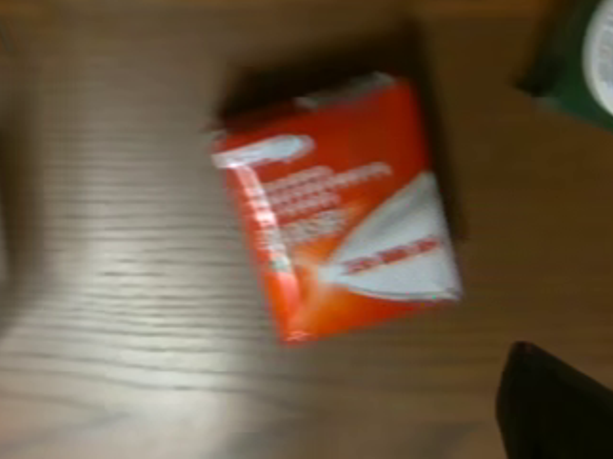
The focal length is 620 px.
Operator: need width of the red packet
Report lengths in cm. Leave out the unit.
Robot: 6.8
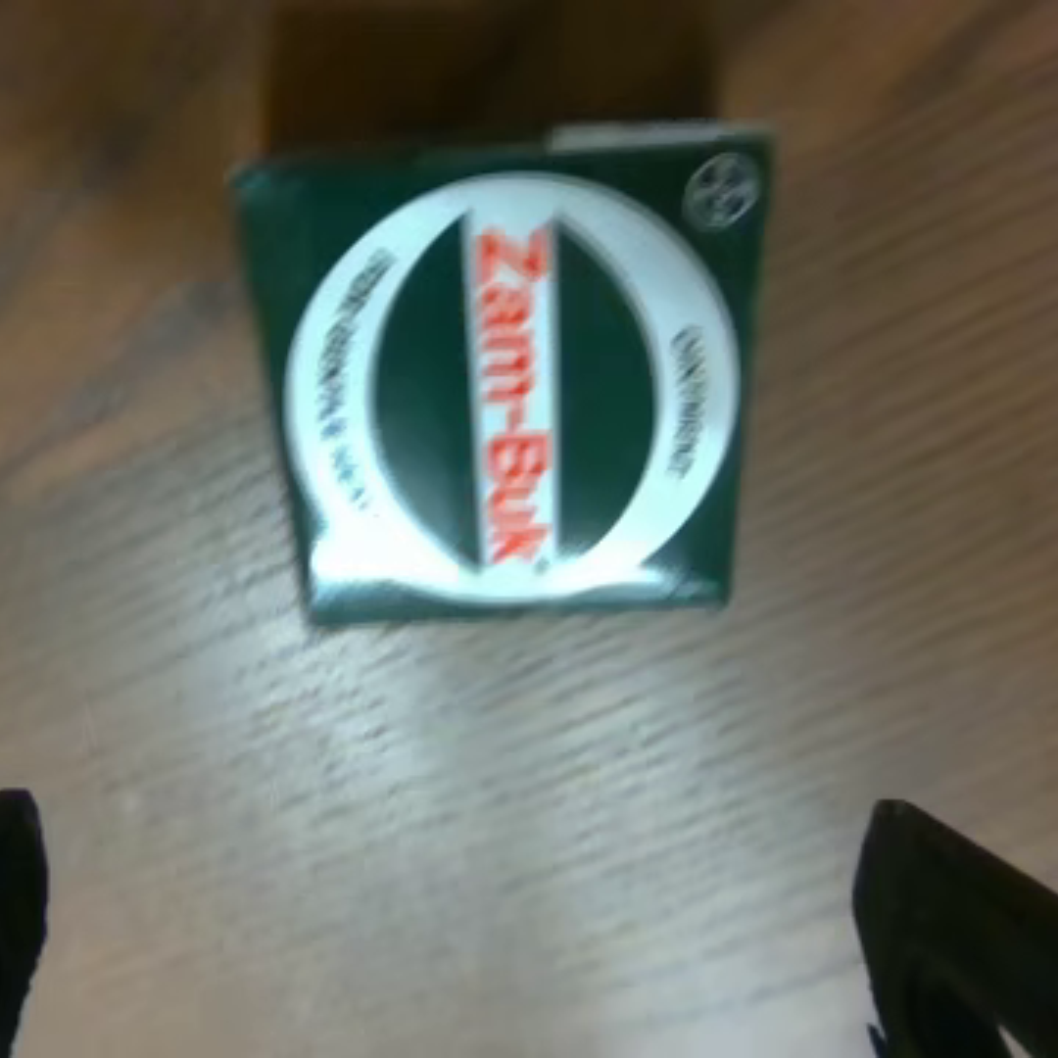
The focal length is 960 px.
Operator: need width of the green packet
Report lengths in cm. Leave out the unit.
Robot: 5.8
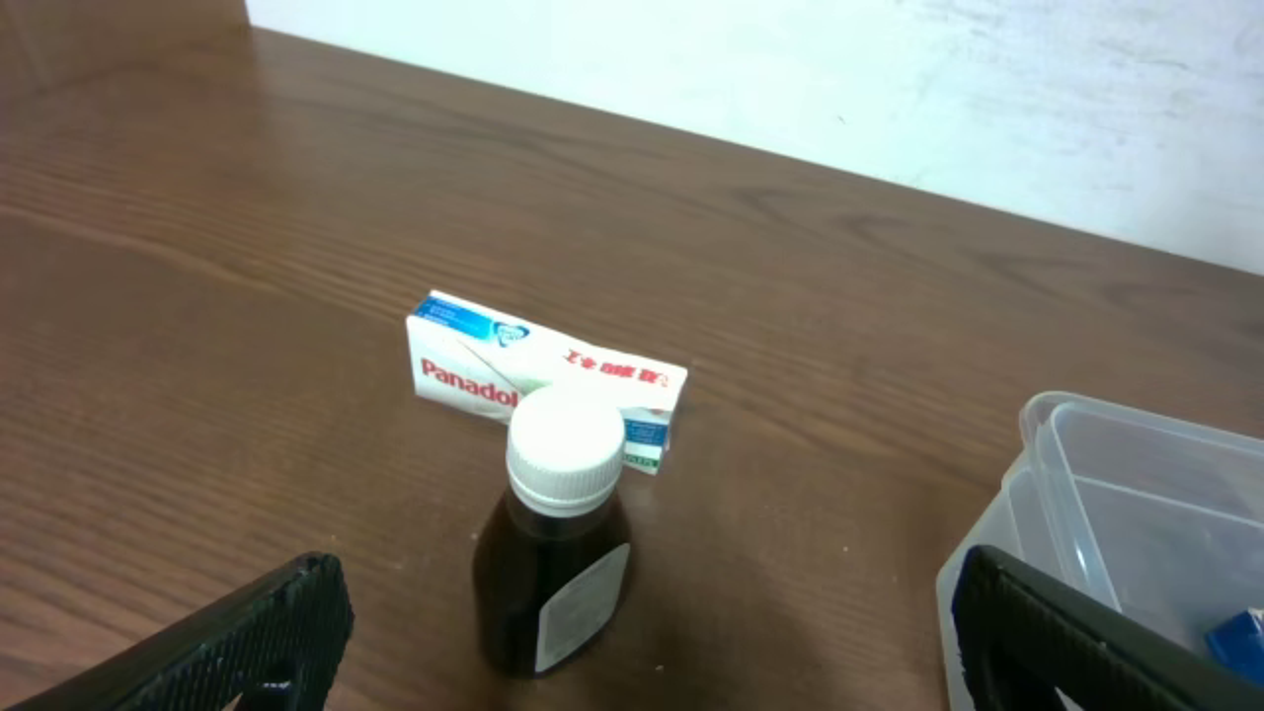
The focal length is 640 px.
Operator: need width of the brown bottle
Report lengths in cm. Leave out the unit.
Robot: 4.2
